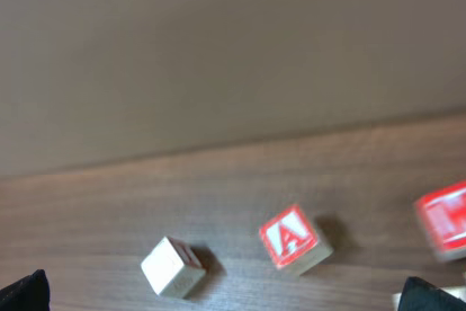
Would the pale cube near (172, 265) be too wide to fit between fingers spread 3cm apart? (yes/no)

yes

If the pale cube near (172, 265) stays put, which way does the blurred red cube near (464, 218) go to reach it, right or left?

left

Would you say the blurred red cube near (464, 218) is farther from the viewer than the pale cube near (172, 265), or closer to the viewer?

closer

Is the pale cube near (172, 265) located up or down from the blurred red cube near (464, 218), as seen in the picture?

down

